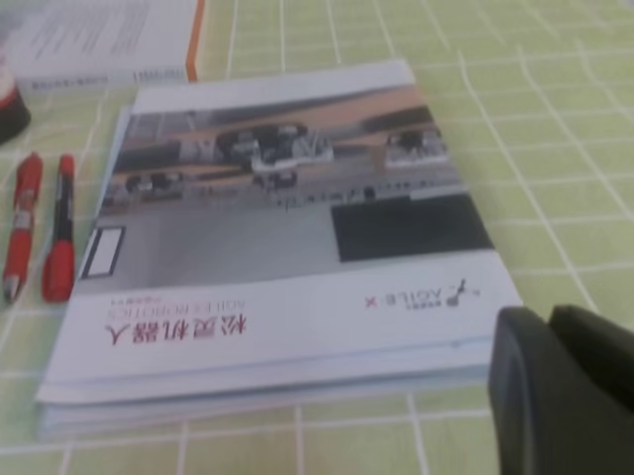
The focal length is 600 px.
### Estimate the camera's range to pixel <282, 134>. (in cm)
The estimated depth of pixel <282, 134> from the camera is 40.1 cm.

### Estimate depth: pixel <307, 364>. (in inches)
Pixel <307, 364> sits 10.2 in from the camera.

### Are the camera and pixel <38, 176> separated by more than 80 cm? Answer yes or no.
no

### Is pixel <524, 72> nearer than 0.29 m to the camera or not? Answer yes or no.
no

